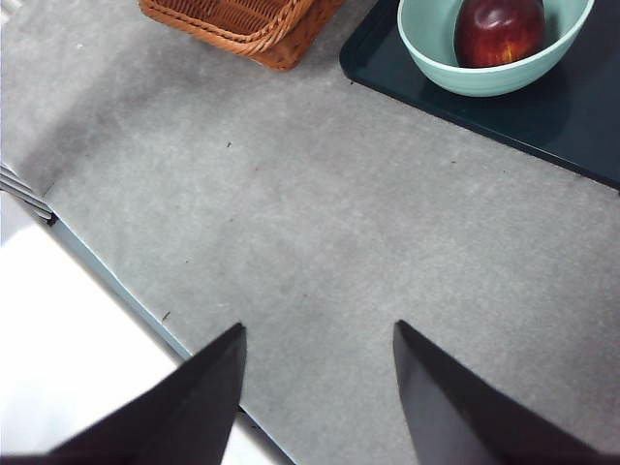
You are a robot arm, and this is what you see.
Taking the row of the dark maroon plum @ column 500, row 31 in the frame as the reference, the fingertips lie below it.
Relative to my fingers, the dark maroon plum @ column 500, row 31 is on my right.
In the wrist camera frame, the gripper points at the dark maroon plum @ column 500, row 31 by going up.
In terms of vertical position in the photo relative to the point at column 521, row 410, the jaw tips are further up.
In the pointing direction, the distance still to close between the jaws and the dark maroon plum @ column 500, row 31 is 203 mm.
